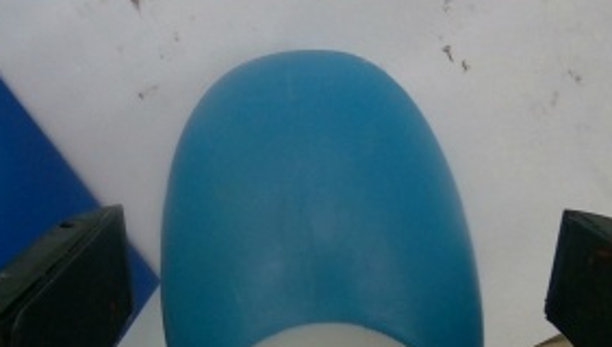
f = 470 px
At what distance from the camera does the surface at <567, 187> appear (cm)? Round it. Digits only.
24
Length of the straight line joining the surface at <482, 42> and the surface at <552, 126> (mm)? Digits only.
54
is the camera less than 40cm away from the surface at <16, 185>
yes
